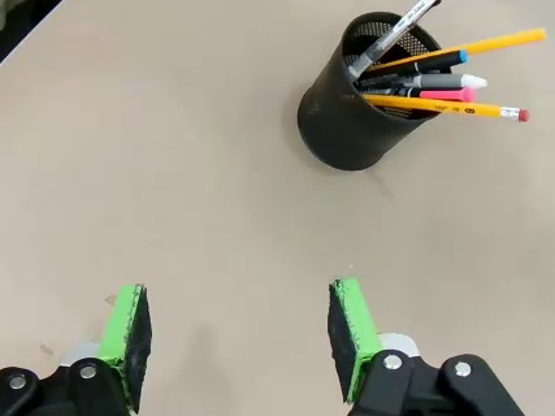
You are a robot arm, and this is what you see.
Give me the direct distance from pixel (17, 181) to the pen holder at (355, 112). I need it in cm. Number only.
24
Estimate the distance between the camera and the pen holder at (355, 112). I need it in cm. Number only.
29
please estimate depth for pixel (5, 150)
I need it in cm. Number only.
30
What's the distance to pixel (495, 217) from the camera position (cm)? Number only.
40
